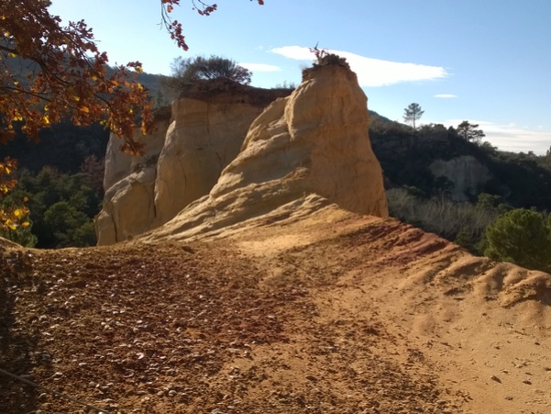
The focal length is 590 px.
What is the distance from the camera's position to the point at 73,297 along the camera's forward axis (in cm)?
586

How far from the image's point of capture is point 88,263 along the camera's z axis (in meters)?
7.10

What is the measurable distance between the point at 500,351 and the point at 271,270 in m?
3.27

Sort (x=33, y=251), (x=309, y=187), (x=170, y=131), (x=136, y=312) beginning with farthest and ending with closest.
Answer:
(x=170, y=131), (x=309, y=187), (x=33, y=251), (x=136, y=312)

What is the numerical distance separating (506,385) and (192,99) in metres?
16.9

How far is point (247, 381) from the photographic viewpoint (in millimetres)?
4748

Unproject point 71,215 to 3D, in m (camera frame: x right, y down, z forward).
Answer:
(-10.72, 0.43, 31.60)

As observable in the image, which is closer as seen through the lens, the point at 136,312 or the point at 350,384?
the point at 350,384

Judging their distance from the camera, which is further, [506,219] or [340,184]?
[506,219]

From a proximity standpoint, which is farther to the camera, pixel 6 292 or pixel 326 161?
pixel 326 161

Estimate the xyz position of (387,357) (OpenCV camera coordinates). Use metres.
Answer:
(1.07, 1.43, 5.60)

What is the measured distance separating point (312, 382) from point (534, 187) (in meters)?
60.0

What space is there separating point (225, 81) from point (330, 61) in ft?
25.3

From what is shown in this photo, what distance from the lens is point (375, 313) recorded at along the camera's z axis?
6758 millimetres

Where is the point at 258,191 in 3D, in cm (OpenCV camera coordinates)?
(-35, -34, 1276)

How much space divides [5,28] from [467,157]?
60.3 metres

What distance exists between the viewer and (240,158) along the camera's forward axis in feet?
47.0

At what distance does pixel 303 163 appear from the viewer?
42.7ft

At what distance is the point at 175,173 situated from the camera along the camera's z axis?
1942 centimetres

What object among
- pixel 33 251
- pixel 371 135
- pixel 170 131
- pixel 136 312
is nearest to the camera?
pixel 136 312

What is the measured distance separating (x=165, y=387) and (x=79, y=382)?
613 millimetres

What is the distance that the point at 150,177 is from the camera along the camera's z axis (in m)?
21.8

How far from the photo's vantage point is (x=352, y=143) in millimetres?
13997
